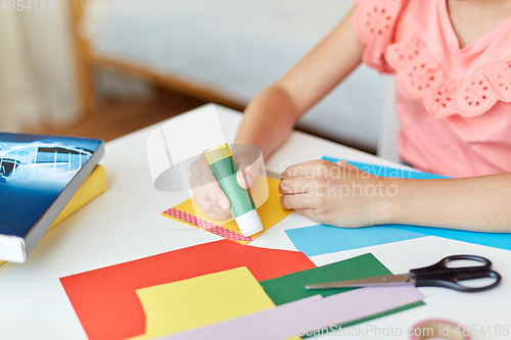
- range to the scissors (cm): 61
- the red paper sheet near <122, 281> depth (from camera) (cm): 62
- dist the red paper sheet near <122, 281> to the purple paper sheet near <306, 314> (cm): 16
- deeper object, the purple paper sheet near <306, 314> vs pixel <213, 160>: pixel <213, 160>
